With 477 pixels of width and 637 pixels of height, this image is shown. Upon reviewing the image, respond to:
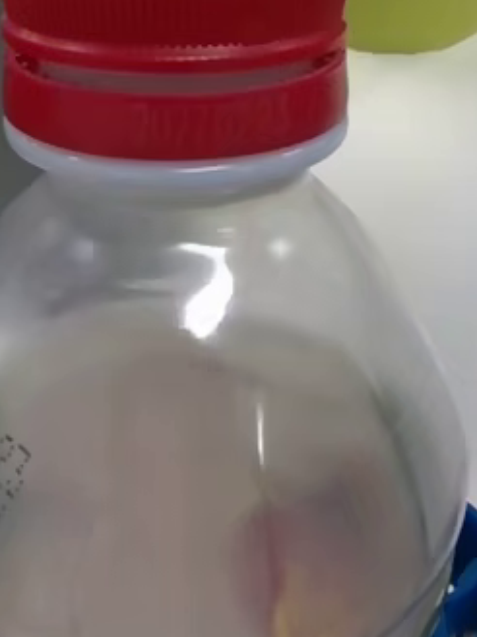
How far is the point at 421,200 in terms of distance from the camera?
17.47 inches

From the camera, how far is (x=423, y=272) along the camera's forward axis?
0.414 metres

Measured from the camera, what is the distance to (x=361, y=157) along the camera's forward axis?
0.467 meters

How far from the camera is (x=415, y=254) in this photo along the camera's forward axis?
1.381 feet

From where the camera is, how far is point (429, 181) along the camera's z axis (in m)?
0.452

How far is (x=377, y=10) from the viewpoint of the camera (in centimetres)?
50.0

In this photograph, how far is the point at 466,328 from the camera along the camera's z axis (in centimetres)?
39.2

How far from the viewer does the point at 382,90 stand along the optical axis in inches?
19.83
